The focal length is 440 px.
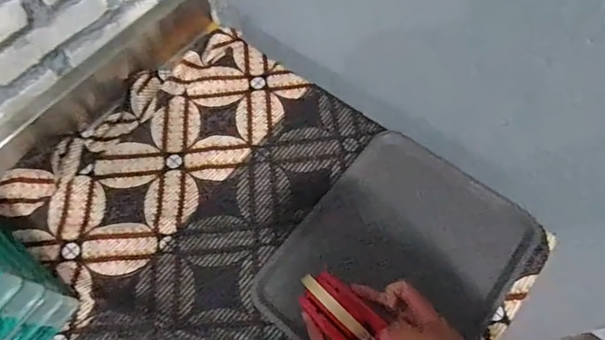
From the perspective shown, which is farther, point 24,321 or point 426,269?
point 426,269

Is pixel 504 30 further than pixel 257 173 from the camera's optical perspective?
No

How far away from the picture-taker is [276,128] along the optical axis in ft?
2.540

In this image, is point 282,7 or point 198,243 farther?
point 282,7

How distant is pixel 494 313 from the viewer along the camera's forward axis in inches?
24.89

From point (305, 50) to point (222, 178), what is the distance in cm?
35.0

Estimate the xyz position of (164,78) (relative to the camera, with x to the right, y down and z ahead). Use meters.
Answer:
(-0.256, -0.169, 0.801)

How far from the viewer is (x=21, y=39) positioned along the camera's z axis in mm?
623

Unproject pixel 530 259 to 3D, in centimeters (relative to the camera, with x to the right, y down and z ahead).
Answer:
(33.4, 13.1, 66.2)

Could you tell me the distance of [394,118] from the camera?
870 mm

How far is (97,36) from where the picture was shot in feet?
2.389

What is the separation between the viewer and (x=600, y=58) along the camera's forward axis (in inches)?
20.61

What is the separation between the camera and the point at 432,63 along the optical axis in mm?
717

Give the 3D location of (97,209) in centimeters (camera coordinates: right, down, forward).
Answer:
(-33.6, 6.4, 71.0)

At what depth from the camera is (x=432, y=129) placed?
0.814 meters

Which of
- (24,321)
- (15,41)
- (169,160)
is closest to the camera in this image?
(24,321)

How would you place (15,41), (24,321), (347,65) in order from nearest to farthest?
1. (24,321)
2. (15,41)
3. (347,65)

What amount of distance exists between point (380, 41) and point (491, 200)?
32.5cm

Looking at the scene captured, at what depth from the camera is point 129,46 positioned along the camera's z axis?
2.626 ft

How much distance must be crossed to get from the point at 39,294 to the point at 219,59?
1.657 ft

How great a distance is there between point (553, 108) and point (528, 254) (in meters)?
0.213

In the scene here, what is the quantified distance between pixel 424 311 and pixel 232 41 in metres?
0.596

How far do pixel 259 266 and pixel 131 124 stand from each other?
1.166ft
